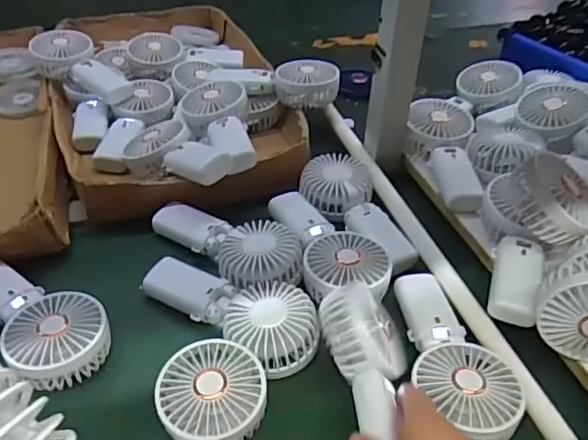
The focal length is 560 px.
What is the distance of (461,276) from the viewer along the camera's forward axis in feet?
1.834

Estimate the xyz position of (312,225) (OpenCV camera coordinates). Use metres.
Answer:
(0.020, 0.006, 0.614)

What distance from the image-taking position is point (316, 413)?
21.38 inches

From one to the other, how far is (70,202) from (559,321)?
21.07 inches

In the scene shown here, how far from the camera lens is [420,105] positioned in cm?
72.7

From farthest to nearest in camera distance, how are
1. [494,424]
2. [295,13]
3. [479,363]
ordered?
[295,13]
[479,363]
[494,424]

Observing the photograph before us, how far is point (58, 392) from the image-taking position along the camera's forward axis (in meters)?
0.479

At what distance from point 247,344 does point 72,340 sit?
5.87 inches

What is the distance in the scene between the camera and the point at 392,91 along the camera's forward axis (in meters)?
0.654

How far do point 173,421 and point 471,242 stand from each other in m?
0.365

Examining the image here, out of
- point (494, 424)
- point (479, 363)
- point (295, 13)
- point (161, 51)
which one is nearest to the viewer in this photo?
point (494, 424)

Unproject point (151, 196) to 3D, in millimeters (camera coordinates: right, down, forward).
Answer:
(-162, -27, 630)

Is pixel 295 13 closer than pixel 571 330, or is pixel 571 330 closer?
pixel 571 330

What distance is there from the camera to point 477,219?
617 mm

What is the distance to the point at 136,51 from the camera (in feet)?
2.838

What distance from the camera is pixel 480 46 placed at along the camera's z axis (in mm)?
1036

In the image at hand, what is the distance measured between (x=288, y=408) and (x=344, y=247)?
16.8 cm

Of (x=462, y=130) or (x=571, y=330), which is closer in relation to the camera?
(x=571, y=330)

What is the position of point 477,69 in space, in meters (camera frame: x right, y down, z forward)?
(0.261, -0.214, 0.801)

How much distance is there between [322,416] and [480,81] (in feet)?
1.697

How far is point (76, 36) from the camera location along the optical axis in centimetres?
79.4

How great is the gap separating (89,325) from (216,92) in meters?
0.356

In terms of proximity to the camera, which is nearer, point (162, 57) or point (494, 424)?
point (494, 424)
